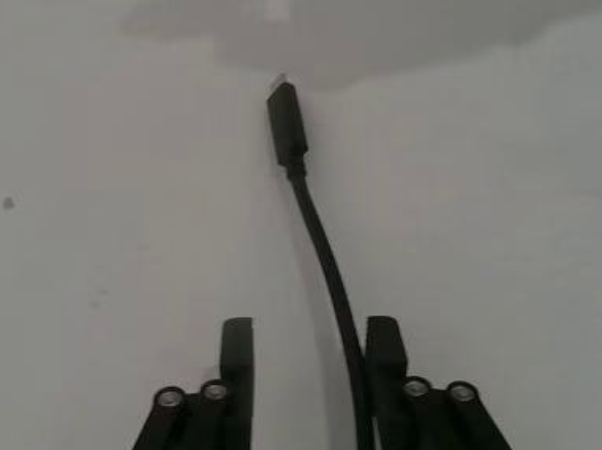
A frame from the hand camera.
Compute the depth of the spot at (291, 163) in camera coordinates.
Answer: 0.200 m
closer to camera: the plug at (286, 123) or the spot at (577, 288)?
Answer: The spot at (577, 288)
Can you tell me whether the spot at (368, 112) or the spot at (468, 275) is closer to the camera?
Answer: The spot at (468, 275)
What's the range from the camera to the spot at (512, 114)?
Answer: 0.201 m
